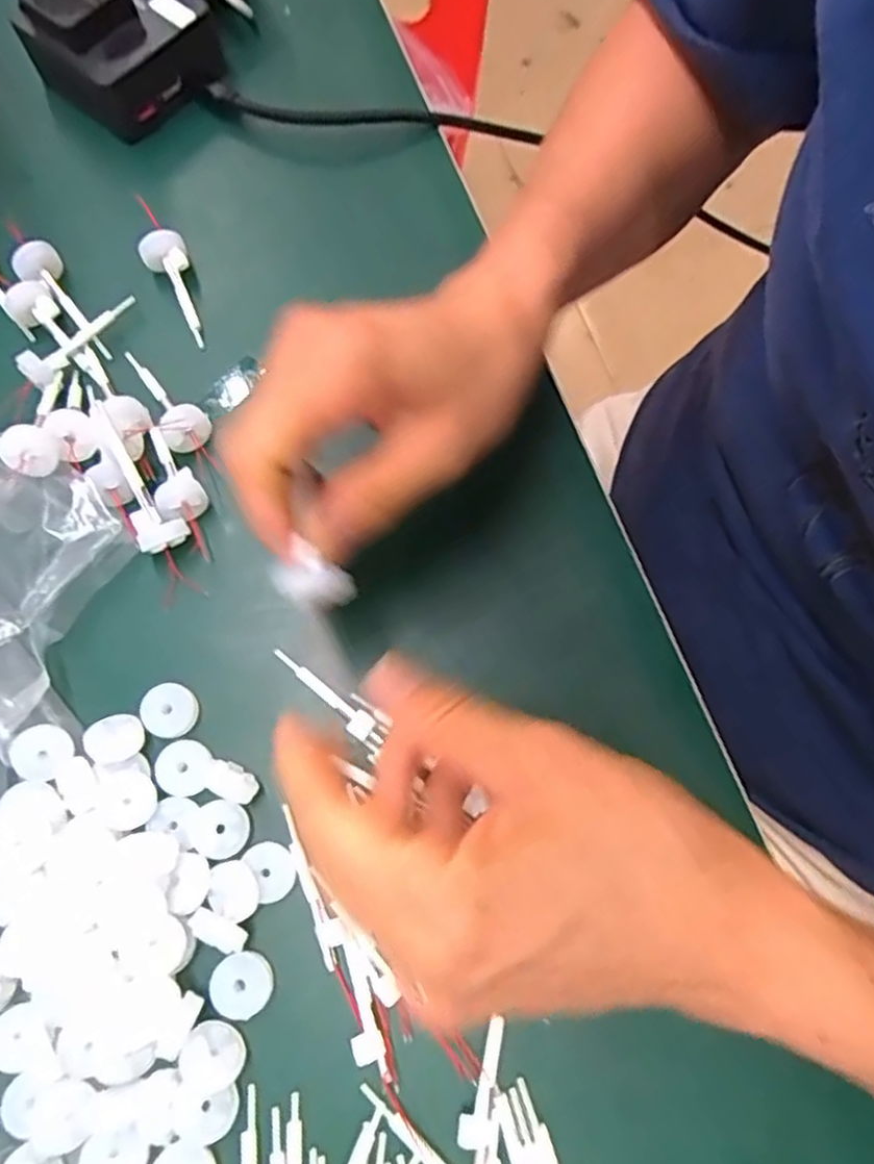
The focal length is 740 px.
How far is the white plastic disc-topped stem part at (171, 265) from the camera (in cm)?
34.5
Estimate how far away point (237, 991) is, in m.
0.256
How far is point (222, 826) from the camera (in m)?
0.269
